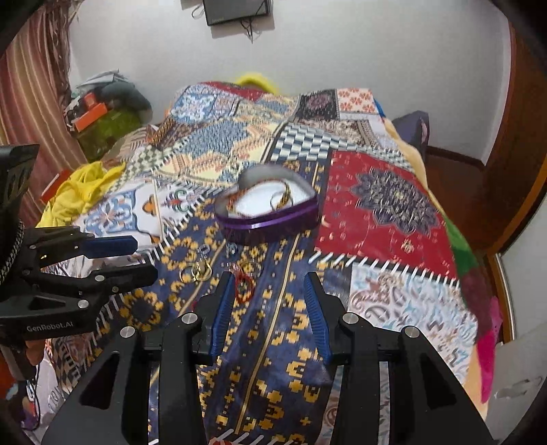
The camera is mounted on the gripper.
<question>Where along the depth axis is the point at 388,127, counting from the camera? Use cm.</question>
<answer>From the lens, the point at 388,127 is about 48.9 centimetres away.</answer>
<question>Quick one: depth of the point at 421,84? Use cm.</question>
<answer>The depth of the point at 421,84 is 88.5 centimetres.</answer>
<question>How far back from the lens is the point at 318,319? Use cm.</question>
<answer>From the viewpoint of this photo, the point at 318,319 is 8.5 centimetres away.</answer>
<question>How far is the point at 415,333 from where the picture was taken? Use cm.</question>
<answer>The point at 415,333 is at a depth of 6.0 centimetres.</answer>
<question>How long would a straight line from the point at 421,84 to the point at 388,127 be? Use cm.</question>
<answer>The direct distance between the point at 421,84 and the point at 388,127 works out to 104.9 centimetres.</answer>
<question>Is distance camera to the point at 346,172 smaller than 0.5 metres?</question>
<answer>Yes.</answer>
